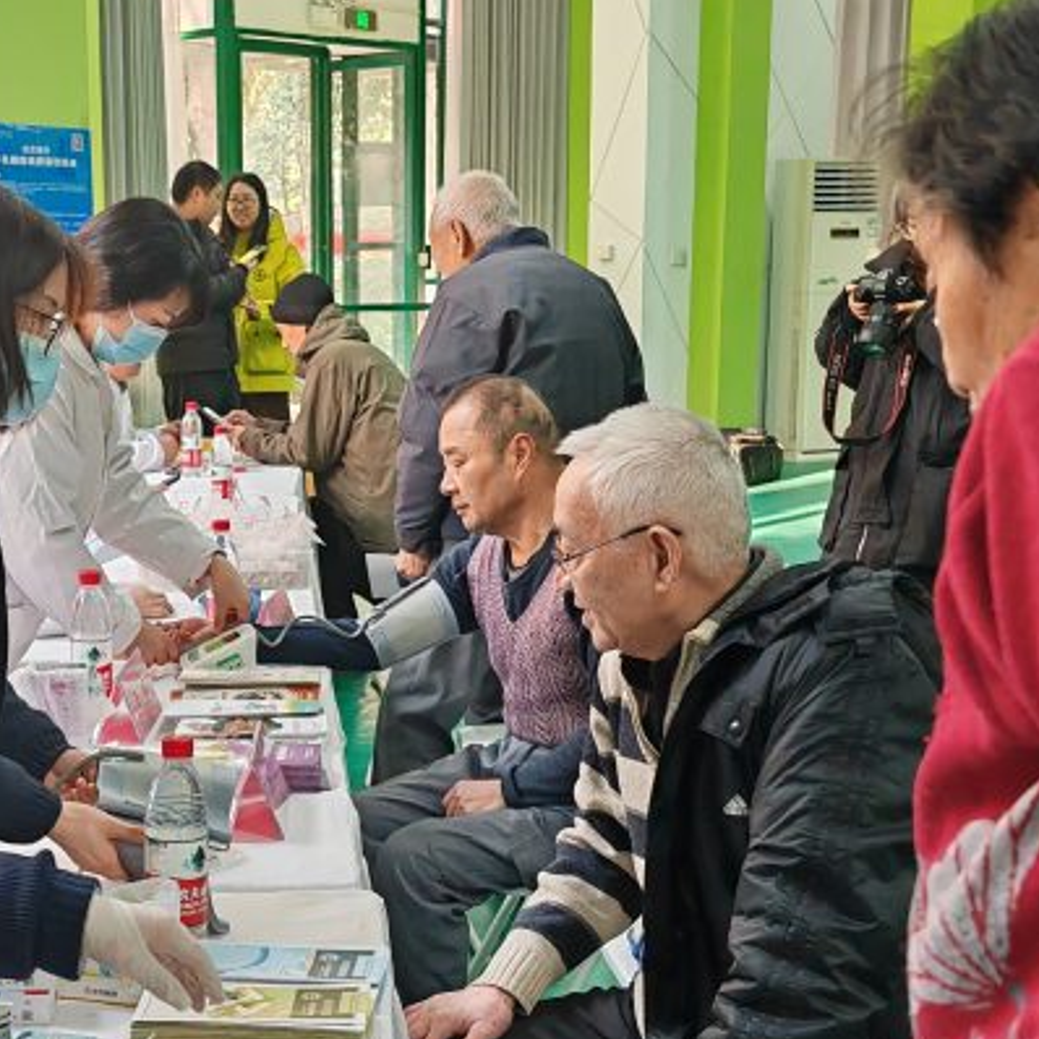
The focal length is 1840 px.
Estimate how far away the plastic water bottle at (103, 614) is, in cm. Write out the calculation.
Edges: (105, 567), (87, 656)
Real size ≈ 15.7 cm
Apparent size = sqrt((105 - 87)^2 + (656 - 567)^2) = 91 px
Depth = focal length * real size / apparent size = 1840 * 15.7 / 91 = 317.5 cm
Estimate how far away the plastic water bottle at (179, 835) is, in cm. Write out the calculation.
Edges: (173, 736), (185, 928)
Real size ≈ 20.2 cm
Apparent size = sqrt((185 - 173)^2 + (928 - 736)^2) = 192 px
Depth = focal length * real size / apparent size = 1840 * 20.2 / 192 = 193.6 cm
